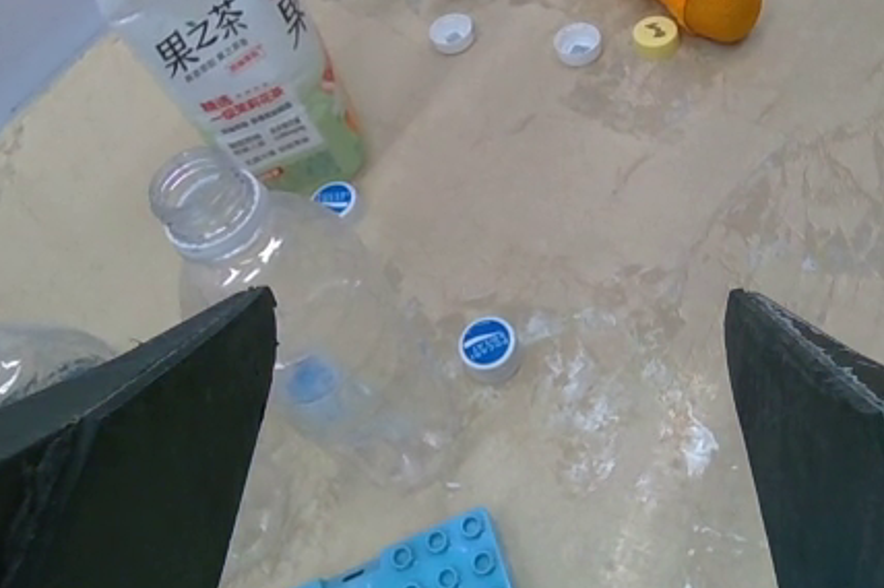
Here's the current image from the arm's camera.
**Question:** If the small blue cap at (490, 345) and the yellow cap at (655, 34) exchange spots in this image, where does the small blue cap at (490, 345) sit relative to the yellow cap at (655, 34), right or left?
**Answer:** Right

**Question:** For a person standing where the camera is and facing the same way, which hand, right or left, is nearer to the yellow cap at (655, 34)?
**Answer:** Right

